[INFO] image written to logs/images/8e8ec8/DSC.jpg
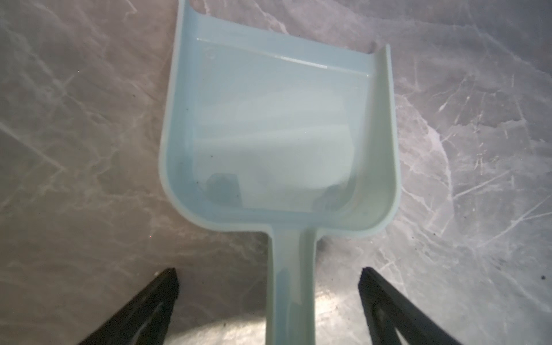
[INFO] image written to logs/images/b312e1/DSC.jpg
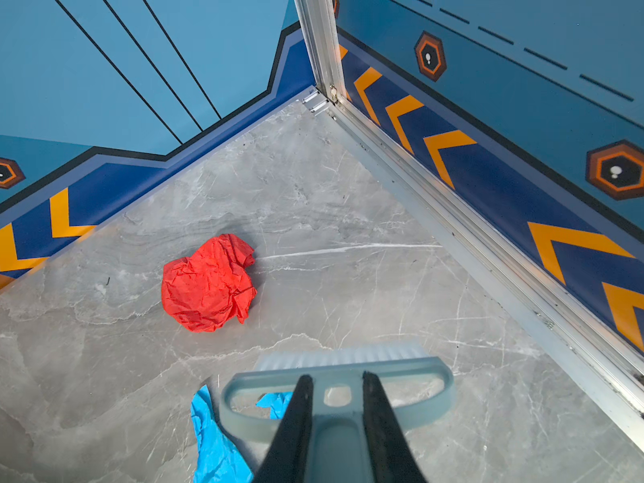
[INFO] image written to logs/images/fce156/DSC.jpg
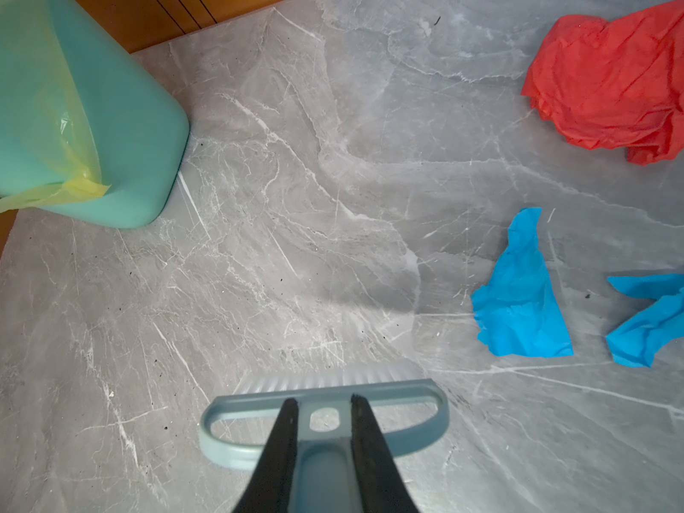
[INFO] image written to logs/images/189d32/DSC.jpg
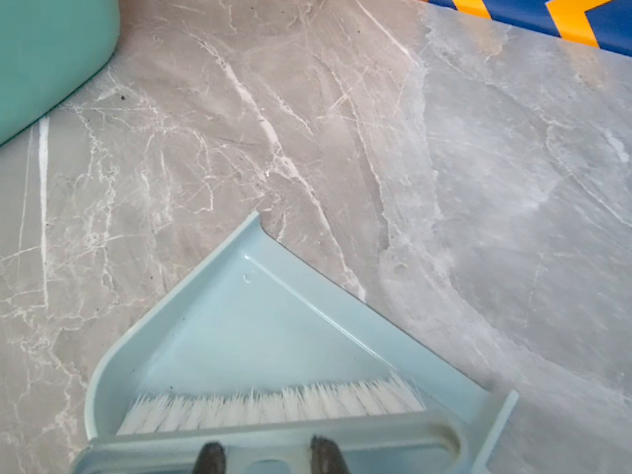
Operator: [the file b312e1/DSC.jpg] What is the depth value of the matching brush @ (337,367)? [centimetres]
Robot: 9.8 cm
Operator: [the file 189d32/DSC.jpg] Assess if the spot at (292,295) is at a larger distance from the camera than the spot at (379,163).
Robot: no
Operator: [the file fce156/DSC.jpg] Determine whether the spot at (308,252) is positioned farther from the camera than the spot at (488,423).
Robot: yes
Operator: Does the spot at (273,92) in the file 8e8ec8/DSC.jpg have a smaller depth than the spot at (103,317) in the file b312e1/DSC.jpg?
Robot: yes
